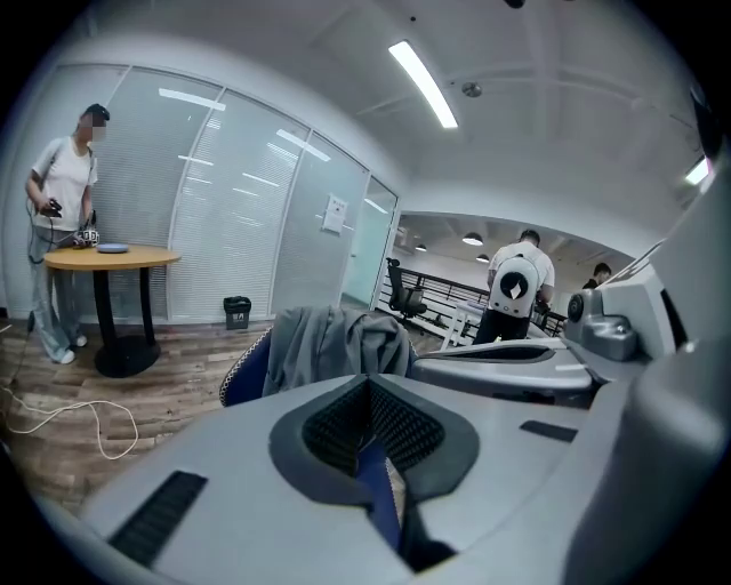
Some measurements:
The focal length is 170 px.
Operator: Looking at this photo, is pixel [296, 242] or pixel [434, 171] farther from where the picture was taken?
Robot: pixel [434, 171]
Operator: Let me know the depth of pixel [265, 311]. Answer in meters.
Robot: 1.89 m
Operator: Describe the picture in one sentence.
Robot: A wide-angle view of an office shows grey equipment up close, a grey garment draped over a chair, a person standing by a round table on the left, and other people in the background on the right.
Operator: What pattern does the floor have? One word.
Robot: Woodgrain
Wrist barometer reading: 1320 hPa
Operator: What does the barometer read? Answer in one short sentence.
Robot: The barometer reads 1320 hPa.
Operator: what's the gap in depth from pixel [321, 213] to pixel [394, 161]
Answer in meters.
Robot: 0.63 m
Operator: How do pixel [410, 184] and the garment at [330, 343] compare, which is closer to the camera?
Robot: the garment at [330, 343]
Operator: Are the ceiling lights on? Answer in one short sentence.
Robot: Yes, the ceiling lights are on.
